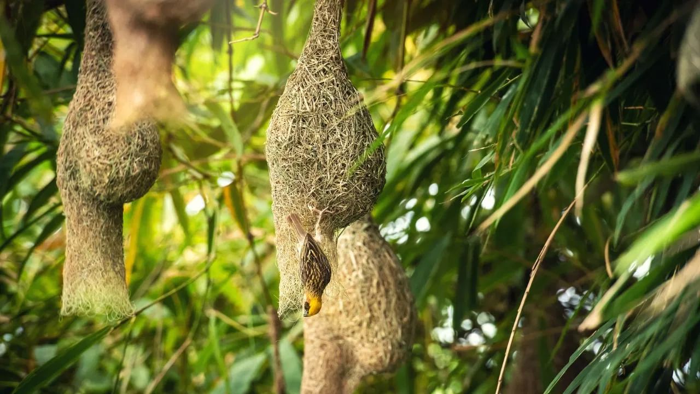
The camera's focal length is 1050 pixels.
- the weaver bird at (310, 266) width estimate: 0.04 m
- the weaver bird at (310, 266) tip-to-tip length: 0.14 m
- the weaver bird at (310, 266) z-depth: 1.45 m
